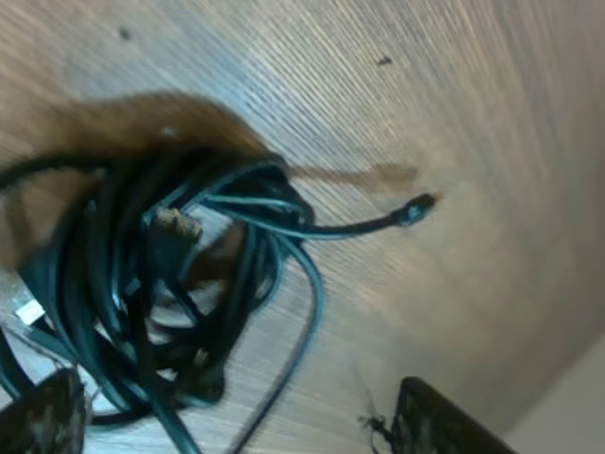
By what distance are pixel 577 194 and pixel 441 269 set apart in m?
0.142

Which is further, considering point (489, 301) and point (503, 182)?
point (489, 301)

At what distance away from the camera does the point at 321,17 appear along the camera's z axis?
0.645 feet

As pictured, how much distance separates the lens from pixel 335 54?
210mm

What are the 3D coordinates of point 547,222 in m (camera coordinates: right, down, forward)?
(0.182, -0.004, 0.430)

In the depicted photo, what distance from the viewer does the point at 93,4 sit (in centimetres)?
14.6

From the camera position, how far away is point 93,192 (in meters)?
0.176

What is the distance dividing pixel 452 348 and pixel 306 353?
0.603 ft

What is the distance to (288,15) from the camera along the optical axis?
0.188 m

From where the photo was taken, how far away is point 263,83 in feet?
0.648

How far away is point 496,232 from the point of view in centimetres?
38.9

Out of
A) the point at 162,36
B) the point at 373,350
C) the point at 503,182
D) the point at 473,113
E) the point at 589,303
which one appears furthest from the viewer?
the point at 589,303

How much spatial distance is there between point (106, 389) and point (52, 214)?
0.063m

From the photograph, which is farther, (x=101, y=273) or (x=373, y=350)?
(x=373, y=350)

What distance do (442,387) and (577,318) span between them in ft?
0.724

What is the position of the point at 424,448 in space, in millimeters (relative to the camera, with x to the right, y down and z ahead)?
(18, 33, 85)

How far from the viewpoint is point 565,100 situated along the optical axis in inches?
13.34

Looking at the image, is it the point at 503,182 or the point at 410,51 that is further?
the point at 503,182

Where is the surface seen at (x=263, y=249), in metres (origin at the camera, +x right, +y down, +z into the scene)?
(-0.017, 0.010, 0.232)

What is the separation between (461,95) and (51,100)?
19.5 cm

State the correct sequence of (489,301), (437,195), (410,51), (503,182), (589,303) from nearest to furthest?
(410,51) → (437,195) → (503,182) → (489,301) → (589,303)

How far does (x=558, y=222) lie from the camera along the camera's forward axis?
0.444 m

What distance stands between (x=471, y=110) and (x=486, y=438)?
0.238 metres
